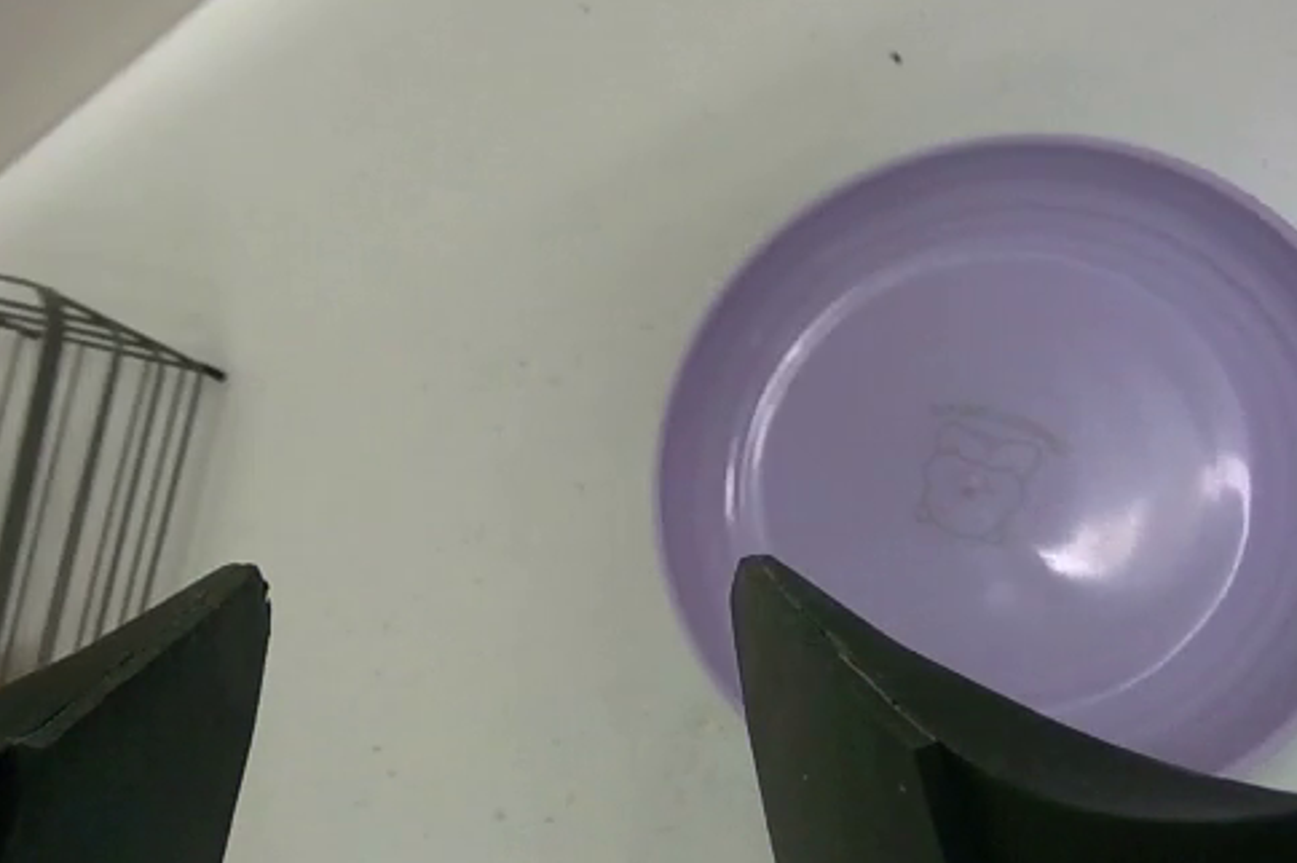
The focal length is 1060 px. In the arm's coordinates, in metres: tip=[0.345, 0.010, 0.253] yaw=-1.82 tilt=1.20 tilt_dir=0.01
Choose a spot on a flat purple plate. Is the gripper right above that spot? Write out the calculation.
Flat purple plate: at (1027, 451)
Spot straight below the gripper: (916, 652)
Error right in the picture ≈ 0.041 m
Error up in the picture ≈ 0.056 m
Picture right, in the arm's axes = (cos(yaw), sin(yaw)) = (cos(-1.82), sin(-1.82)) = (-0.247, -0.969)
Picture up, in the arm's axes = (-sin(yaw), cos(yaw)) = (0.969, -0.247)
Move = error right × picture right + error up × picture up = 0.041 × (-0.247, -0.969) + 0.056 × (0.969, -0.247) = (0.044, -0.054) m
Goal = tip + move = (0.345, 0.010) + (0.044, -0.054) = (0.389, -0.044) m
Distance to move = √(0.044² + (-0.054)²) = 0.070 m
Lined up (within 0.02 m)? 0.070 ≥ 0.02, so no
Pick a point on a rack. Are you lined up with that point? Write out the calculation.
Rack: at (22, 465)
Spot straight below the gripper: (916, 652)
Error right in the picture ≈ -0.313 m
Error up in the picture ≈ 0.081 m
Picture right, in the arm's axes = (cos(yaw), sin(yaw)) = (cos(-1.82), sin(-1.82)) = (-0.247, -0.969)
Picture up, in the arm's axes = (-sin(yaw), cos(yaw)) = (0.969, -0.247)
Move = error right × picture right + error up × picture up = -0.313 × (-0.247, -0.969) + 0.081 × (0.969, -0.247) = (0.156, 0.283) m
Goal = tip + move = (0.345, 0.010) + (0.156, 0.283) = (0.501, 0.293) m
Distance to move = √(0.156² + 0.283²) = 0.323 m
Lined up (within 0.02 m)? 0.323 ≥ 0.02, so no
